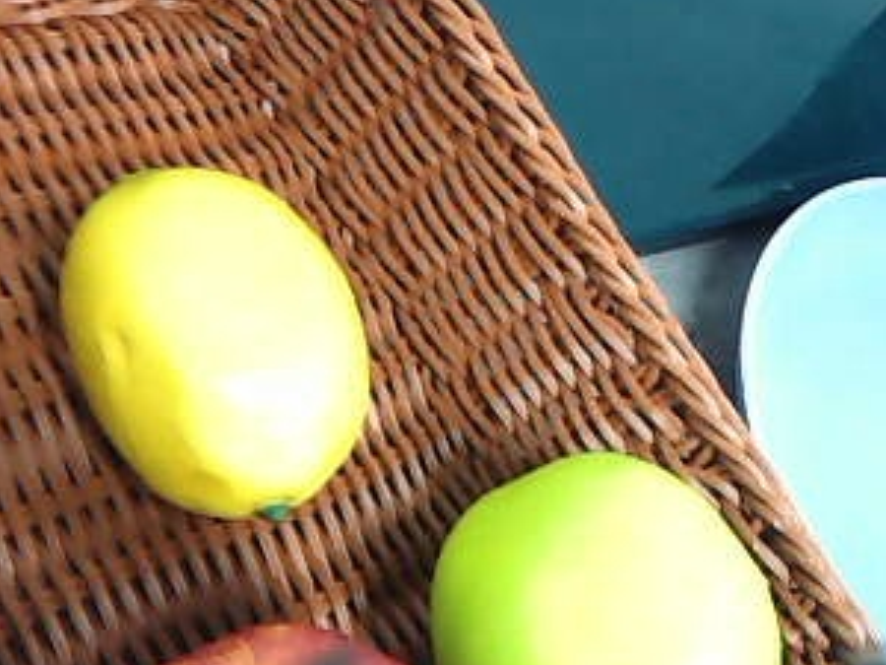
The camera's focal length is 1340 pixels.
* **more distant of the flat black tray / the yellow lemon:** The flat black tray
* **width of the yellow lemon in scene:** 6 centimeters
* **the yellow lemon at [220, 338] / the flat black tray at [674, 1] distance:** 26 centimeters
* **the green apple-like fruit depth from viewpoint:** 25 centimeters
